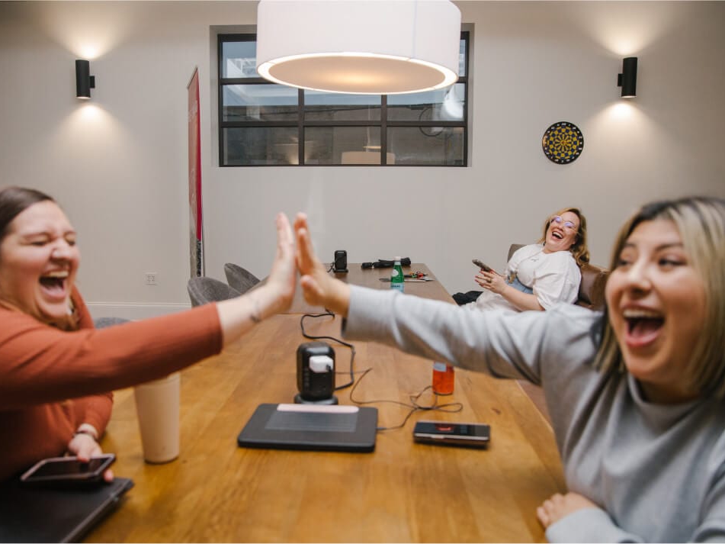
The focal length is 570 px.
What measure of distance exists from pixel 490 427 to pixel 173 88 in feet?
15.9

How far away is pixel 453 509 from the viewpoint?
0.97 meters

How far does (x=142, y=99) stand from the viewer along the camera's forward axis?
205 inches

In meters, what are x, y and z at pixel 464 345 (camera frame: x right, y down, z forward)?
(0.19, 0.14, 1.07)

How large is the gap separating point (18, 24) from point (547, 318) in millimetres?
5909

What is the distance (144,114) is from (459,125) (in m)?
2.91

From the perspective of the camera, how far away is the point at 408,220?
5.30 metres

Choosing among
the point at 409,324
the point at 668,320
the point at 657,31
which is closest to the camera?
the point at 668,320

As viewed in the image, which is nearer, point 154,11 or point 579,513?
point 579,513

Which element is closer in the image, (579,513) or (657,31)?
(579,513)

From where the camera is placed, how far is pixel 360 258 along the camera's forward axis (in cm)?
534

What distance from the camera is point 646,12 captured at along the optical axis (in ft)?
16.3

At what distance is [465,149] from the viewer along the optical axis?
5295 mm

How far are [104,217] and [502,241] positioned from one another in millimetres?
3752

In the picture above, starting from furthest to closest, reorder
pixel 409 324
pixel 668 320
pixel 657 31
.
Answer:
1. pixel 657 31
2. pixel 409 324
3. pixel 668 320

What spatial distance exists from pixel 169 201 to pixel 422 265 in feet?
8.08

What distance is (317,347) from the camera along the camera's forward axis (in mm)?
1388

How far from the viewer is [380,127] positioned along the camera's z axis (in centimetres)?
532

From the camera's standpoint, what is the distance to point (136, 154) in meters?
5.25

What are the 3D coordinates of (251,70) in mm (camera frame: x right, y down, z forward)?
(-1053, -1917, 5400)

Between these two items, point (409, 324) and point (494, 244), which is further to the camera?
point (494, 244)

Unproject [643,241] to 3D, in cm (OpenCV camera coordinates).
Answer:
(44, -5, 90)

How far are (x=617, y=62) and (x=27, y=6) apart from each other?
535 cm
